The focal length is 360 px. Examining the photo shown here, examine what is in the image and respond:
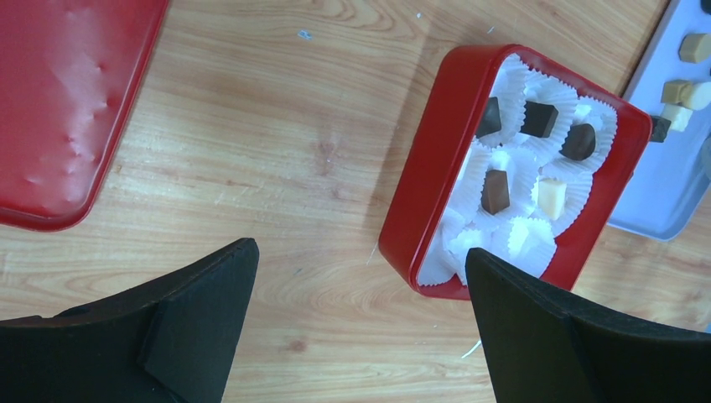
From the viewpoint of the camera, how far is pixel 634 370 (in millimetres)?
57

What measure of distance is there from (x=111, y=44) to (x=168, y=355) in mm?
186

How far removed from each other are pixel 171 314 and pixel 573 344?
8.8 cm

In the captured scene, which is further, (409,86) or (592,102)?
(592,102)

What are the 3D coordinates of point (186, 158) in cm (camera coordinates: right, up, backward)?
(-11.1, 3.0, -22.7)

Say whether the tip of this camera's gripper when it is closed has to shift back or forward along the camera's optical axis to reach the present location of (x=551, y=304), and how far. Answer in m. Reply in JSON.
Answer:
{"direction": "back", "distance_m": 0.064}

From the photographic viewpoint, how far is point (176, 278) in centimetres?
9.9

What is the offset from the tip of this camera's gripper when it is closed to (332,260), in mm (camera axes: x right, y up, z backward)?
(-23, -27, -147)

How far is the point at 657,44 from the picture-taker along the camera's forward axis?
1.090 ft

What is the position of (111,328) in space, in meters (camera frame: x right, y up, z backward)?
(-0.045, -0.022, -0.064)

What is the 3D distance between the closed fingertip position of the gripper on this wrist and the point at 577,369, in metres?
0.090

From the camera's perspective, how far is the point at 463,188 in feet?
0.954

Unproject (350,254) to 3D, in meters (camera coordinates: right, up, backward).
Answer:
(-0.009, -0.041, -0.300)

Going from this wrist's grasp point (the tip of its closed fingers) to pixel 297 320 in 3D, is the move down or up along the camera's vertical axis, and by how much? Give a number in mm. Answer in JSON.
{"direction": "down", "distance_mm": 78}

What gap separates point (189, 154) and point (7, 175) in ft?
0.302

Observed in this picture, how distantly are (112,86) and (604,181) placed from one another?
15.12 inches

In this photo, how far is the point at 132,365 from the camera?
7.0cm

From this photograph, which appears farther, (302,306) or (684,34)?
(684,34)

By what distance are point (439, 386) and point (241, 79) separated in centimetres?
37.6

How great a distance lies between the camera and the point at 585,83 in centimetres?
25.6

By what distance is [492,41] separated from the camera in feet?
0.916

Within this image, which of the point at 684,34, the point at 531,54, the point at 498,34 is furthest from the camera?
the point at 684,34

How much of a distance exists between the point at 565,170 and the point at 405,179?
15.8 centimetres

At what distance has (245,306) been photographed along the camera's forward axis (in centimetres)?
13.7

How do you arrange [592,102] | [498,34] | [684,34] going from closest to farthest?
[498,34]
[592,102]
[684,34]

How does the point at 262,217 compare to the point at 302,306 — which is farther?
the point at 302,306

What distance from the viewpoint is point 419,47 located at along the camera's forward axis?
25.9 cm
